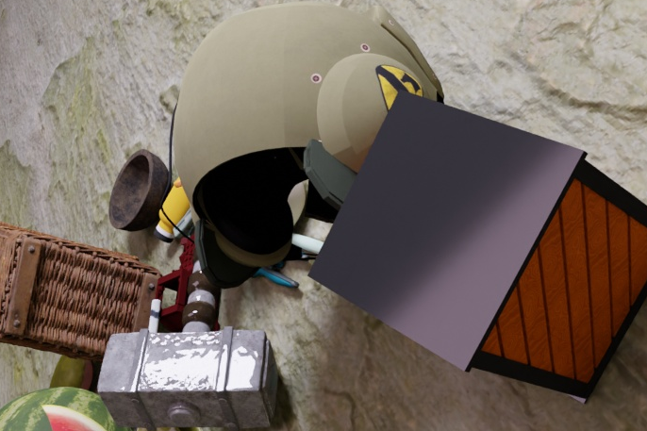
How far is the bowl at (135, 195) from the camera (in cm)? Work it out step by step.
Edge pixels: (149, 151), (124, 230)
True span ≈ 12.1 cm
Apparent span = √((149 - 124)² + (230 - 151)²) = 83 px
Focal length ≈ 870 px
Depth = focal length · true span / apparent span = 870 · 12.1 / 83 = 126.8 cm
